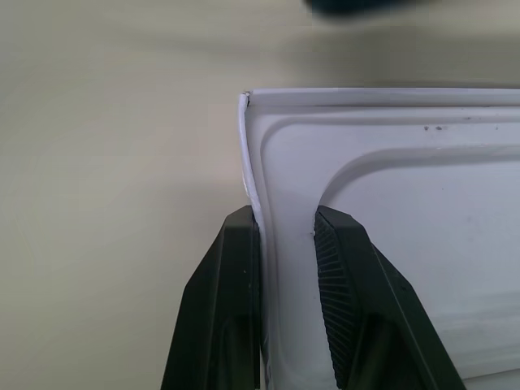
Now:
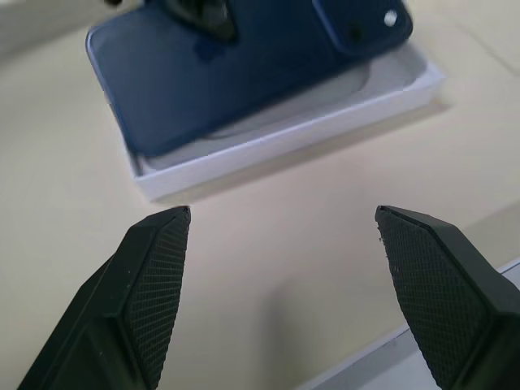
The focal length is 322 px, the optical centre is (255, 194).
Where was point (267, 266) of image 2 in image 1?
out of view
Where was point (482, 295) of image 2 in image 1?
on the gripper
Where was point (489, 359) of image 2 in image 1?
on the gripper
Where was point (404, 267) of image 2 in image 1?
on the gripper
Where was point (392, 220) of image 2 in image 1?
on the gripper
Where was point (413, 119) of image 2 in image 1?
out of view
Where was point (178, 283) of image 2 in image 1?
on the gripper
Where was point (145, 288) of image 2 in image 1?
on the gripper
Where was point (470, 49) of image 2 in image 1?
out of view
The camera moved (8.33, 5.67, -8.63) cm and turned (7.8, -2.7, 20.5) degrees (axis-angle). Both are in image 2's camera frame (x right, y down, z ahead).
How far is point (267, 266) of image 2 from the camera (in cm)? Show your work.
In image 1: out of view, so can't triangulate
Depth ≈ 14.6 cm
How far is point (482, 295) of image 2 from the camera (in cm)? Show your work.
In image 1: it moves with the camera, so can't triangulate
Depth ≈ 5.9 cm
